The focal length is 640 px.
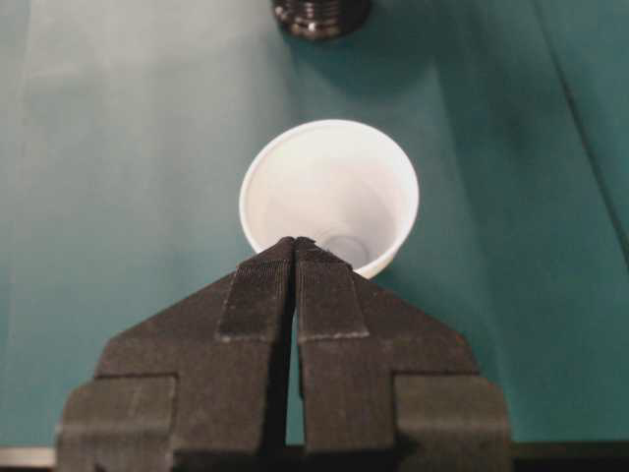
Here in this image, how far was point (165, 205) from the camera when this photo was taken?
0.38 metres

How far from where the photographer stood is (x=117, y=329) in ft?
1.15

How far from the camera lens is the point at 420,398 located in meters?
0.08

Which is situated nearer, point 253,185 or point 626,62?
point 253,185

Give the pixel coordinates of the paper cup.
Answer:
(330, 192)

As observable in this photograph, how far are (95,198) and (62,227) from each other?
0.085 feet

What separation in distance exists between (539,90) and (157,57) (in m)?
0.24

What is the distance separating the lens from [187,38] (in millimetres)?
424

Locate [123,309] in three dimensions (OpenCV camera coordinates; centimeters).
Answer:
(-10.4, 3.5, 35.4)

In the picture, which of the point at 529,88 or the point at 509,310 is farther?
the point at 529,88

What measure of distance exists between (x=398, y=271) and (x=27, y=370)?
0.684 feet

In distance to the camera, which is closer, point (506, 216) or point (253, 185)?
point (253, 185)

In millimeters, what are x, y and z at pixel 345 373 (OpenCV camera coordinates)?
(4, 16, 82)

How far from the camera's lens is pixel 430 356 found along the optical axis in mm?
85

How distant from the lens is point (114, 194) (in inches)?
15.13

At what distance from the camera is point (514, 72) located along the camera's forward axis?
1.238ft

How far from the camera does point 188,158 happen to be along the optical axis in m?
0.39

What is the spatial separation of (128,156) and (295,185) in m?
0.13
